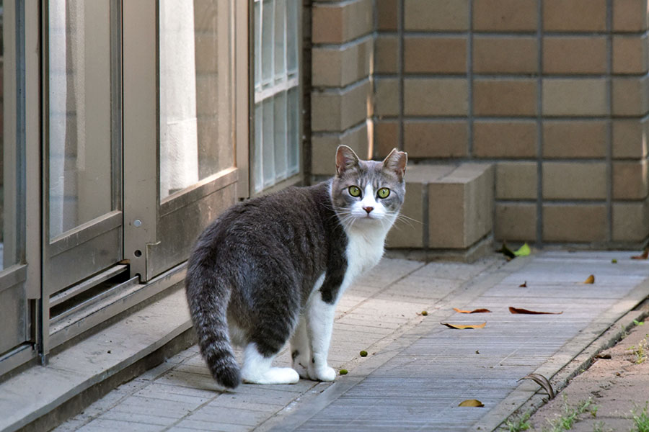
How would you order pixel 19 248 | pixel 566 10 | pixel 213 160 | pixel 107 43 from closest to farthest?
pixel 19 248
pixel 107 43
pixel 213 160
pixel 566 10

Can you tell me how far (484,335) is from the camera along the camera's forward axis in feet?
34.9

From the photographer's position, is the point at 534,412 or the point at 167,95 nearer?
the point at 534,412

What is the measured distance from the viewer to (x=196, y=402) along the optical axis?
8.45 metres

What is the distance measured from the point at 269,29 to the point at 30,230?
17.7 feet

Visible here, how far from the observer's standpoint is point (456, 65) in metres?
15.3

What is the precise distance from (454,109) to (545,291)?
9.79ft

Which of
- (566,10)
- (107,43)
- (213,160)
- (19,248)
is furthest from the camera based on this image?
(566,10)

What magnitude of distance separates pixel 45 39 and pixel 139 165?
1.94 metres

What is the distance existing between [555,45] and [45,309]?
7669 mm

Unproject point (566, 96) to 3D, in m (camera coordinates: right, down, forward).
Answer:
(1.73, -0.86, 15.30)

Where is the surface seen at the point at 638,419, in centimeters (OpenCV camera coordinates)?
(112, 73, 762)

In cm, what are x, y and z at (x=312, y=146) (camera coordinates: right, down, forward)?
(-8, -47, 1433)

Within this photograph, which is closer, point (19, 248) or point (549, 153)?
point (19, 248)

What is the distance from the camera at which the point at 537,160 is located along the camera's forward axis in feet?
50.8

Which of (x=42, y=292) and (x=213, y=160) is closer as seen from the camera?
(x=42, y=292)

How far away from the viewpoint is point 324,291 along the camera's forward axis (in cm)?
909

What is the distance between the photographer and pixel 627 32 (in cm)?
1512

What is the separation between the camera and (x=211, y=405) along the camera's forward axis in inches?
330

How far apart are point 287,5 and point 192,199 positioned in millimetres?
3198

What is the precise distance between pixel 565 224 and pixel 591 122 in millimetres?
797

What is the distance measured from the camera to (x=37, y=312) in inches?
322

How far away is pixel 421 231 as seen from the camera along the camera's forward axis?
47.2 feet
